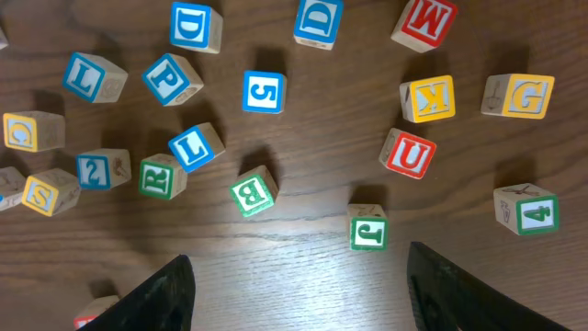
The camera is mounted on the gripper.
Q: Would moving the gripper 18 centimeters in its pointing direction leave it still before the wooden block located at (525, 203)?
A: No.
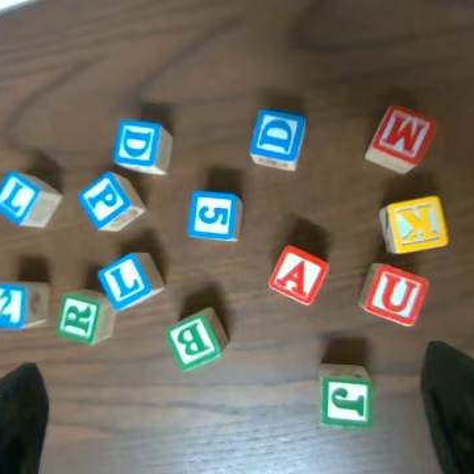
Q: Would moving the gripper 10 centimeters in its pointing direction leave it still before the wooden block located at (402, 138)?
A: Yes.
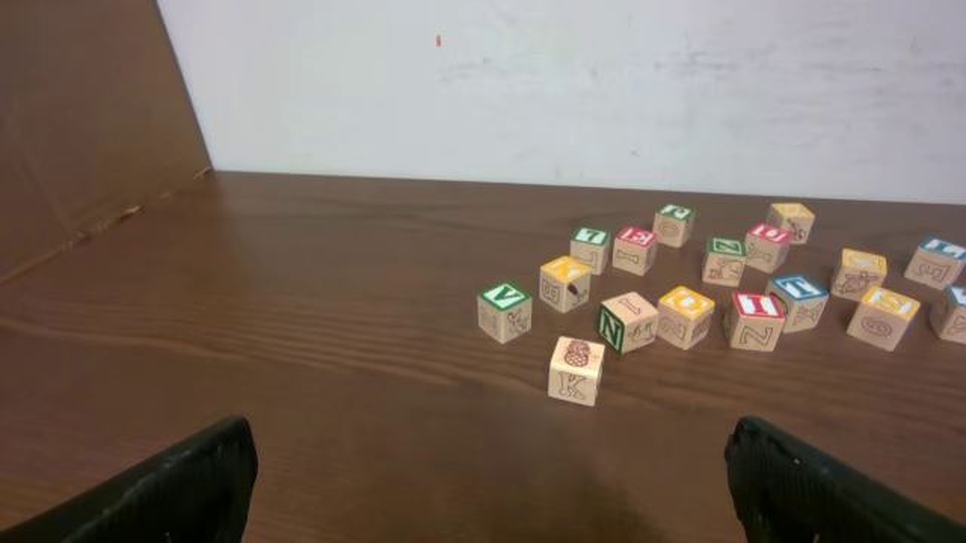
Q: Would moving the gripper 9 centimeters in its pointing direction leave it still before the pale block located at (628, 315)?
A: Yes.
